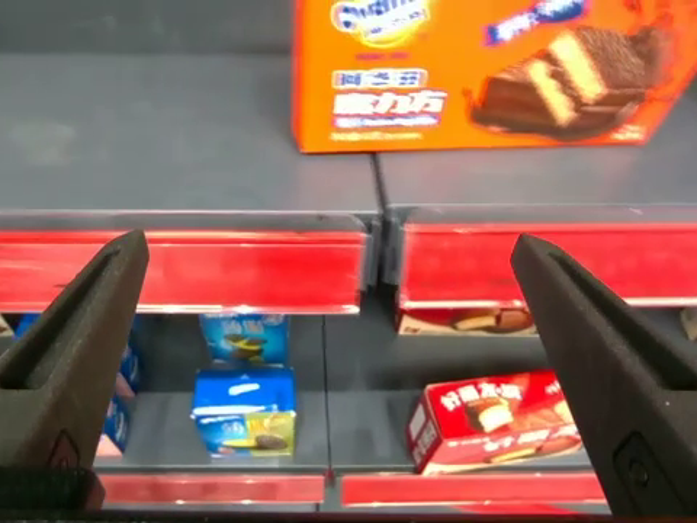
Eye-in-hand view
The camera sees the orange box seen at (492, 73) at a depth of 214 mm.
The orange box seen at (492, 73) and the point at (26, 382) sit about 209 mm from each other.
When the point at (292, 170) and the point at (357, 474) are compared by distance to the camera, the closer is the point at (292, 170).
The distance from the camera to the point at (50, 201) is 204 mm.
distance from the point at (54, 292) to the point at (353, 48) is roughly 173 mm
